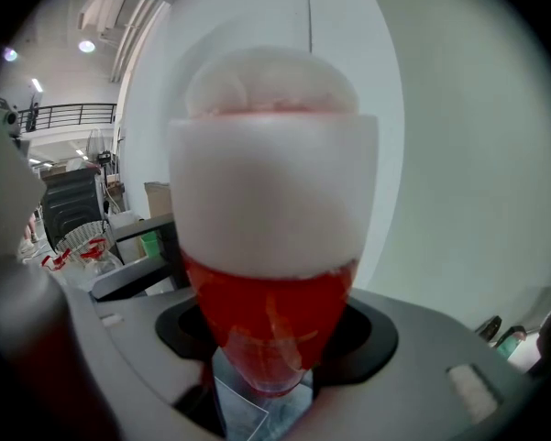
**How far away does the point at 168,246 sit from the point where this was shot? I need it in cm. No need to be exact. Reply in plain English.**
I'd say 16 cm.

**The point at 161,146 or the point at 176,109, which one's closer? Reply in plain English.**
It looks like the point at 176,109 is nearer.

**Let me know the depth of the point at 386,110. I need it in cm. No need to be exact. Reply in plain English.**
The camera is 9 cm from the point at 386,110.

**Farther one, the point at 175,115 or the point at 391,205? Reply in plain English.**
the point at 175,115

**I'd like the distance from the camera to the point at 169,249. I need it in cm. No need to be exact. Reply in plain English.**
16 cm or so.

